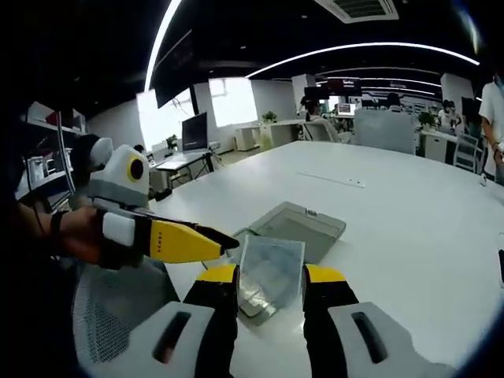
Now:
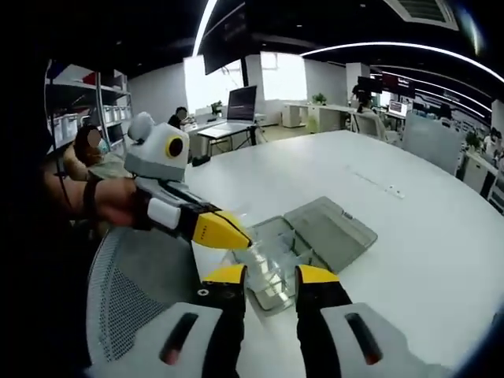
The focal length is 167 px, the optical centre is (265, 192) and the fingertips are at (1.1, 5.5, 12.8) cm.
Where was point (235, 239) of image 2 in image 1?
[204, 246]
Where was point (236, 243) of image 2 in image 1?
[206, 252]
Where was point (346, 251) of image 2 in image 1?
[319, 245]
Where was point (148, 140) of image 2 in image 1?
[109, 163]
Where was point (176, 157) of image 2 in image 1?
[137, 181]
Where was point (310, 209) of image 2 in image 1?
[273, 215]
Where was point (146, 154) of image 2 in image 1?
[107, 176]
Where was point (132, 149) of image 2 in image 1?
[94, 174]
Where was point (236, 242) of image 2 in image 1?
[205, 250]
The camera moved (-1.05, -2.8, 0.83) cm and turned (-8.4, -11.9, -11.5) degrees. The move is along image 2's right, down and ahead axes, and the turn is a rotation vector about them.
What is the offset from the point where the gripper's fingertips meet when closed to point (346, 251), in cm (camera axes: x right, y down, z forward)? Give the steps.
Same point in image 1: (319, 245)
Lens distortion: too large to triangulate
Estimated depth ≈ 24.2 cm
Right of the camera ≈ 13.7 cm
Down from the camera ≈ 9.9 cm
From the fingertips = (right, down, depth) - fingertips = (13.7, 9.9, 24.2) - (1.1, 5.5, 12.8) = (12.6, 4.4, 11.4) cm
Between the fingers? no
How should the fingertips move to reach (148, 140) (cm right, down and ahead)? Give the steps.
Same point in image 1: (109, 163)
Lens distortion: too large to triangulate
Estimated depth ≈ 13.9 cm
Right of the camera ≈ -12.4 cm
Down from the camera ≈ -5.5 cm
From the fingertips = (right, down, depth) - fingertips = (-12.4, -5.5, 13.9) - (1.1, 5.5, 12.8) = (-13.5, -11.0, 1.1) cm
Between the fingers? no
